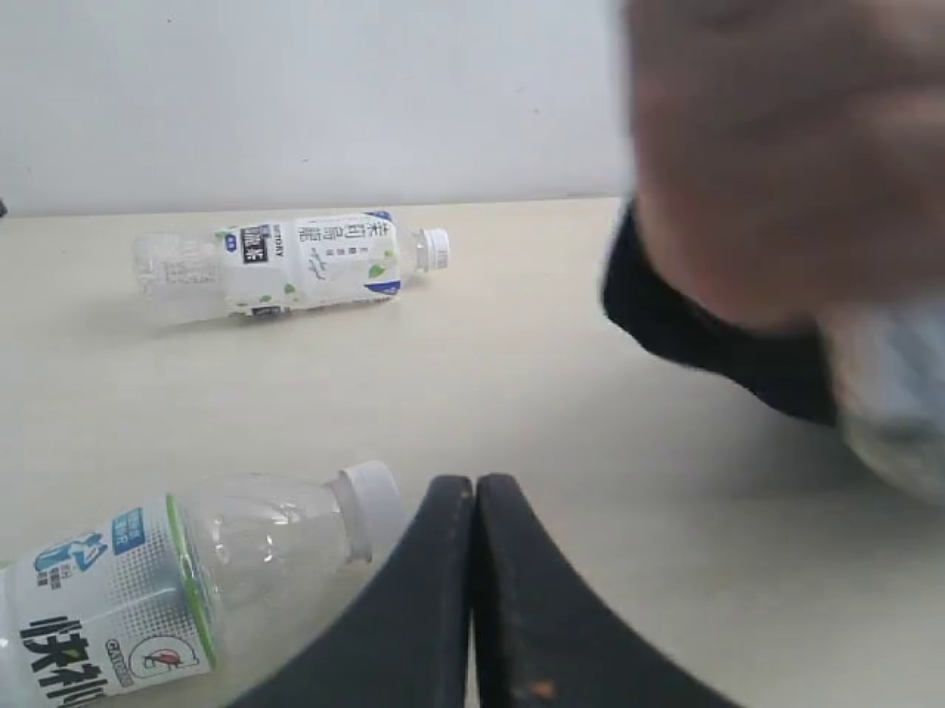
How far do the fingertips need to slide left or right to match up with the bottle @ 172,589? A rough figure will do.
Measured sideways from the fingers, the position of the bottle @ 172,589 is 0.10 m to the left.

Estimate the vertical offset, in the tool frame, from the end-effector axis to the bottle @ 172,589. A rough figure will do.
The TCP, moving up or down in the gripper's own frame to center on the bottle @ 172,589, needs to go 0.10 m down.

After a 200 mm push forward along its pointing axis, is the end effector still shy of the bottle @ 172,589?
nope

